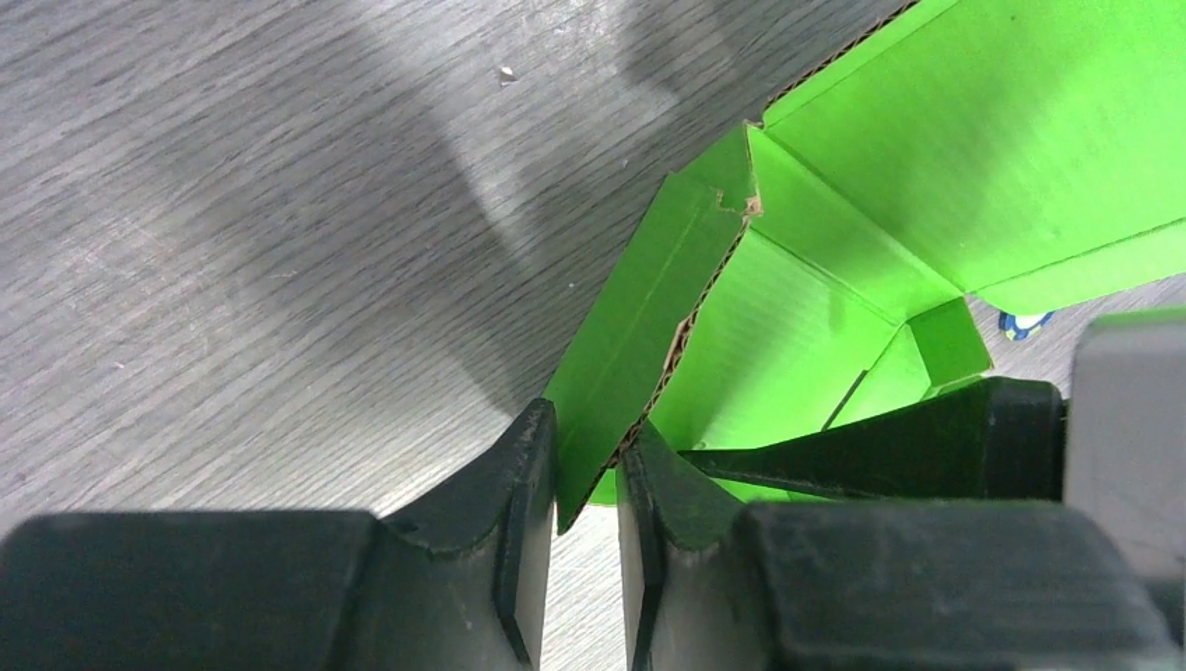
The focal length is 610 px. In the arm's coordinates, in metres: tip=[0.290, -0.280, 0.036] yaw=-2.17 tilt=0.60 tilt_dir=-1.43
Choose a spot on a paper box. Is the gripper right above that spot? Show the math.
Paper box: at (961, 167)
Where the gripper would land: (551, 375)
Error right in the image ≈ 0.091 m
Error up in the image ≈ 0.055 m
Image right, in the arm's axes = (cos(yaw), sin(yaw)) = (cos(-2.17), sin(-2.17)) = (-0.564, -0.826)
Image up, in the arm's axes = (-sin(yaw), cos(yaw)) = (0.826, -0.564)
Move = error right × image right + error up × image up = 0.091 × (-0.564, -0.826) + 0.055 × (0.826, -0.564) = (-0.006, -0.106) m
Target = tip + move = (0.290, -0.280) + (-0.006, -0.106) = (0.284, -0.386) m
Length of the move = √((-0.006)² + (-0.106)²) = 0.106 m
Lined up (within 0.02 m)? 0.106 ≥ 0.02, so no
